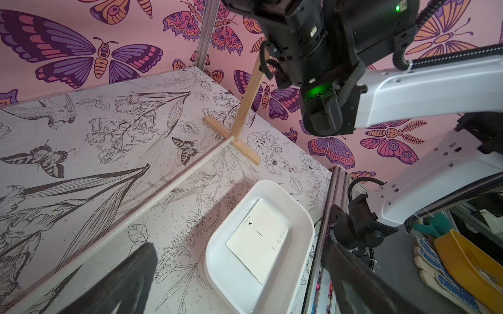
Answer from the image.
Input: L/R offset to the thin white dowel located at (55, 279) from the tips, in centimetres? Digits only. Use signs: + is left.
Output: +26.4
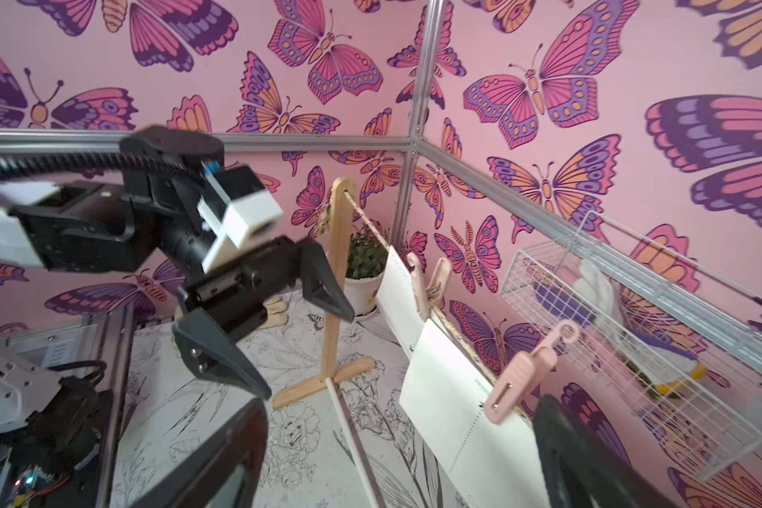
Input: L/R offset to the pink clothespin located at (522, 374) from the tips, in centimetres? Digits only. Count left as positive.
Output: -7.2
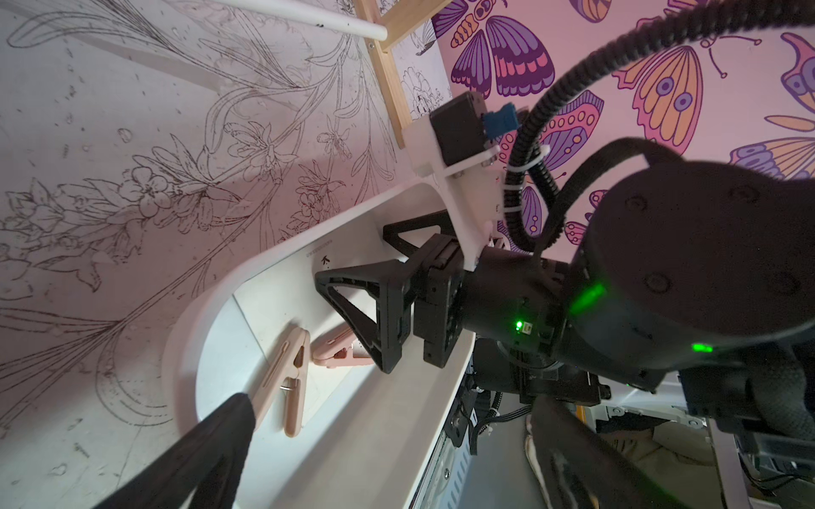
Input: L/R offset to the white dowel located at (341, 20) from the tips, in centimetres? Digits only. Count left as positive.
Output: +4.7
